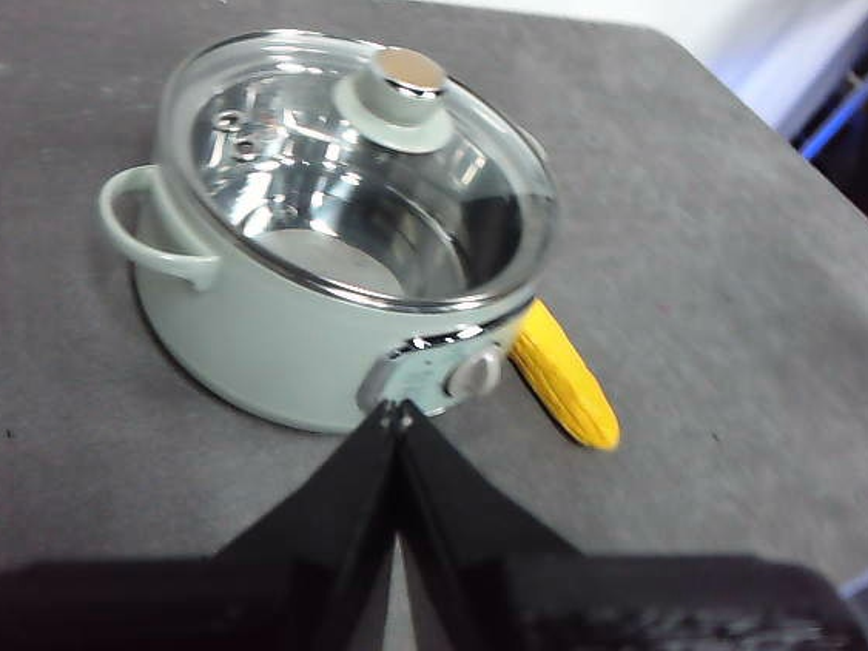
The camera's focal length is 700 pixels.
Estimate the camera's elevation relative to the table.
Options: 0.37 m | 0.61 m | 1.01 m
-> 0.37 m
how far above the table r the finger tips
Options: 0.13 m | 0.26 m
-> 0.26 m
